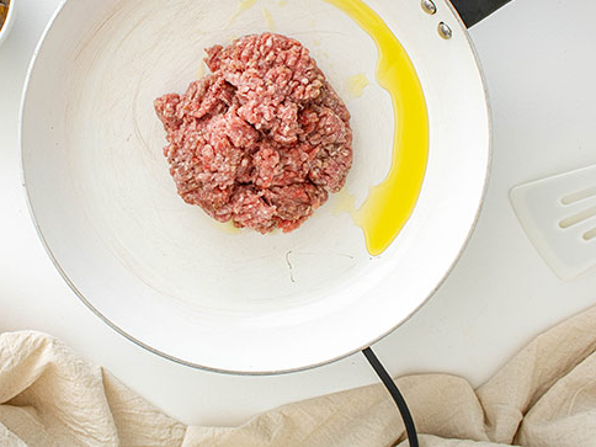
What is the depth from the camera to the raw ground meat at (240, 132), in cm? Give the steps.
Edges: (262, 33), (262, 233)
True size across the line of sight ≈ 12.6 cm
Apparent size = 233 − 33 = 200 px
Focal length ≈ 1140 px
Depth = focal length × true size / apparent size = 1140 × 12.6 / 200 = 71.8 cm
